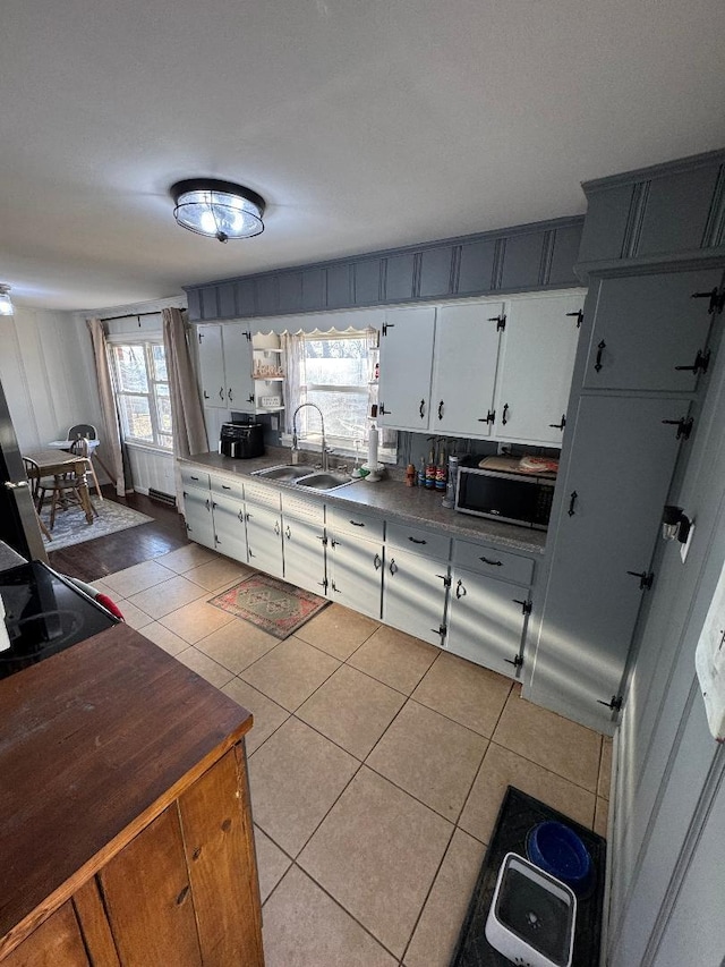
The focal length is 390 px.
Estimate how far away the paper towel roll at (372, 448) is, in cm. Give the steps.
Opposite edges: (373, 425), (372, 471)
True size ≈ 34.1 cm
Size in pixels = √((373 − 372)² + (471 − 425)²) = 46 px
Distance = focal length × true size ÷ size in pixels = 390 × 34.1 ÷ 46 = 289.1 cm
